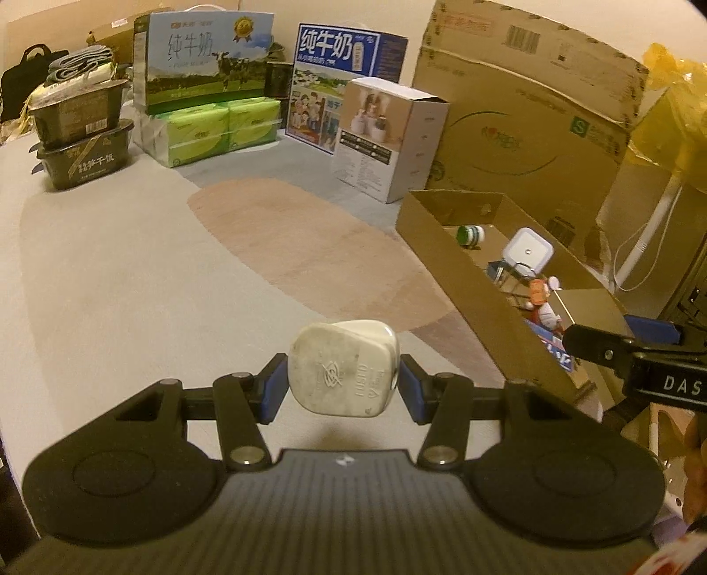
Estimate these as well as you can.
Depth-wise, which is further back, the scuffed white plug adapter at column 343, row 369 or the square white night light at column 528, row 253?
Farther: the square white night light

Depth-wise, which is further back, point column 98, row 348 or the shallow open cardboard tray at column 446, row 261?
Farther: the shallow open cardboard tray at column 446, row 261

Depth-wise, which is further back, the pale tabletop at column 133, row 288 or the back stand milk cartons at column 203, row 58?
Farther: the back stand milk cartons

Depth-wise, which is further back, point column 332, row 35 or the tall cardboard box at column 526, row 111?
Farther: point column 332, row 35

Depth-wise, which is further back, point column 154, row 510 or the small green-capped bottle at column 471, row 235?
Farther: the small green-capped bottle at column 471, row 235

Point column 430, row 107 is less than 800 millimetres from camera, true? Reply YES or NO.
YES

